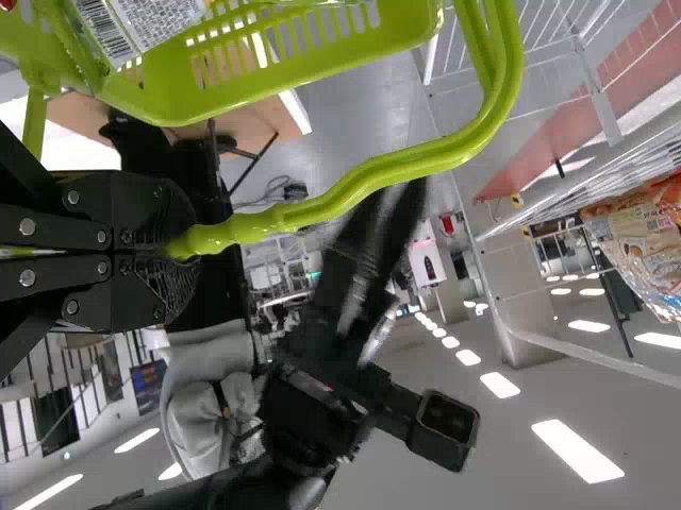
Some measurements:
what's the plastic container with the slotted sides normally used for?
It's normally used for carrying items while shopping.
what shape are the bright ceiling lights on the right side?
They're rectangular.
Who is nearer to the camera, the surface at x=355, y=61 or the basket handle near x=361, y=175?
The basket handle near x=361, y=175.
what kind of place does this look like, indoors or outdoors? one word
Indoors
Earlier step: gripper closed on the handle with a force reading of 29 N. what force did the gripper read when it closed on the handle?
It read 29 N.
